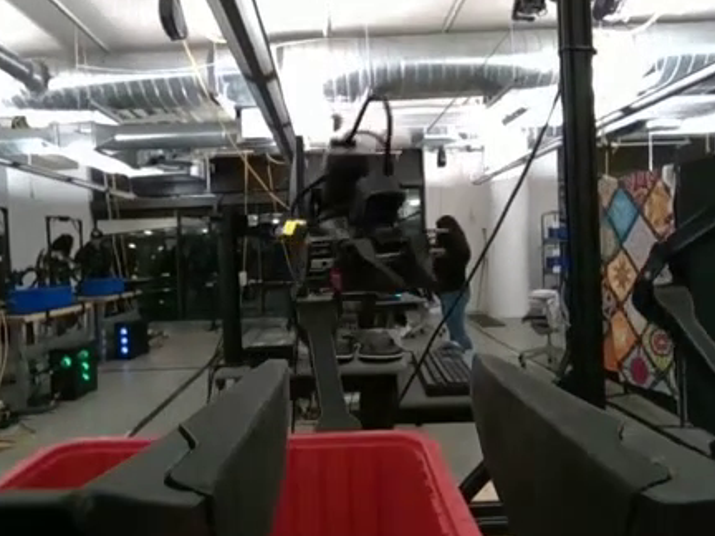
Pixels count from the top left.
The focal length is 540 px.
Prompt: Can you estimate how far point (x=578, y=518) is from point (x=457, y=32)?
A: 8.7 feet B: 14.1 feet C: 22.6 feet
Response: B

Prompt: Give me the depth of point (x=639, y=331).
A: 7.9 feet B: 12.4 feet
Response: B

Prompt: How far is point (x=647, y=346) to point (x=55, y=91)?
A: 3.6 feet B: 7.4 feet C: 15.1 feet D: 30.8 feet
Response: C

Prompt: More than 28 feet between the camera and point (x=457, y=32)?
A: Yes B: No
Response: B

Prompt: distance camera point (x=578, y=518)
A: 0.1 feet B: 0.2 feet
Response: B

Prompt: How far from point (x=639, y=331) is point (x=371, y=47)?
A: 2.9 feet B: 9.0 feet C: 5.1 feet
Response: B

